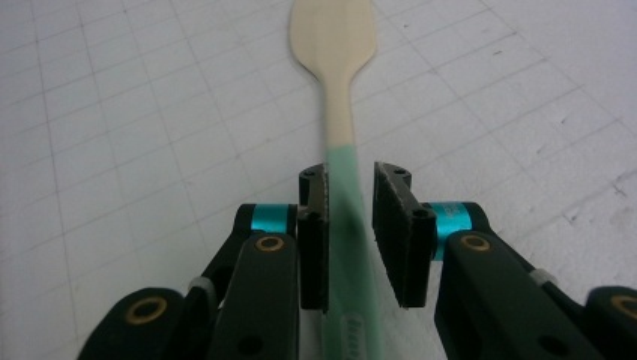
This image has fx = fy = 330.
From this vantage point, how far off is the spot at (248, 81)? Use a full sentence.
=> Seen from the camera, the spot at (248, 81) lies at a depth of 0.151 metres.
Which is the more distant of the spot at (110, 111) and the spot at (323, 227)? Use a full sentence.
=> Comparing how far the spot at (110, 111) and the spot at (323, 227) are from the camera, the farther is the spot at (110, 111).
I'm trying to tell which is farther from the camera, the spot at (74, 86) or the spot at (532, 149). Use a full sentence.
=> Of the two, the spot at (74, 86) and the spot at (532, 149), the farther is the spot at (74, 86).
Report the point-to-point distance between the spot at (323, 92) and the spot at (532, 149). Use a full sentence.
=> The distance from the spot at (323, 92) to the spot at (532, 149) is 0.088 metres.
